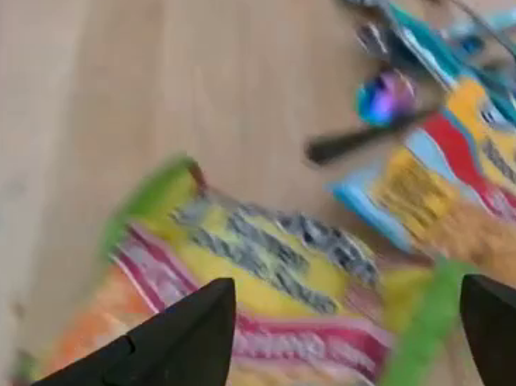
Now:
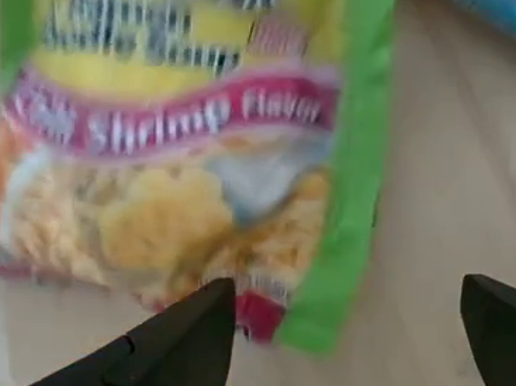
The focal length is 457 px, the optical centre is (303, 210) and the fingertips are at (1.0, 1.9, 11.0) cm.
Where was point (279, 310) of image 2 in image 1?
out of view
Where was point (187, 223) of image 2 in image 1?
out of view
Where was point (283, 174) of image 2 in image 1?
out of view
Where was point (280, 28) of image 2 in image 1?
[368, 298]
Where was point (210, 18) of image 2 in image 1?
[323, 272]
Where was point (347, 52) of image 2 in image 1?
[408, 332]
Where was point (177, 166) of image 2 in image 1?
[275, 381]
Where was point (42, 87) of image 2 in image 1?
[178, 272]
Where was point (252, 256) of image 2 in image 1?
out of view
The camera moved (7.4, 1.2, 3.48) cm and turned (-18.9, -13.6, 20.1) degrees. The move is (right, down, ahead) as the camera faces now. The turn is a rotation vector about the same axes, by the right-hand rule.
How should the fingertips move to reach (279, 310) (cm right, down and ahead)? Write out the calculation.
In image 1: out of view, so can't triangulate
Depth ~ 13.0 cm
Right of the camera = (x - centre x) * depth / focal length = (279 - 303) * 13.0 / 457 = -0.7 cm
Down from the camera = (y - centre y) * depth / focal length = (310 - 210) * 13.0 / 457 = 2.8 cm
Offset = (right, down, depth) - fingertips = (-0.7, 2.8, 13.0) - (1.0, 1.9, 11.0) = (-1.7, 0.9, 2.0) cm
Between the fingers? no
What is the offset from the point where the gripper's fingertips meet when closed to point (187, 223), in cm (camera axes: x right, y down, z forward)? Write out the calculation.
In image 1: out of view, so can't triangulate
Depth ~ 12.8 cm
Right of the camera = (x - centre x) * depth / focal length = (187 - 303) * 12.8 / 457 = -3.2 cm
Down from the camera = (y - centre y) * depth / focal length = (223 - 210) * 12.8 / 457 = 0.4 cm
Offset = (right, down, depth) - fingertips = (-3.2, 0.4, 12.8) - (1.0, 1.9, 11.0) = (-4.2, -1.5, 1.8) cm
Between the fingers? no
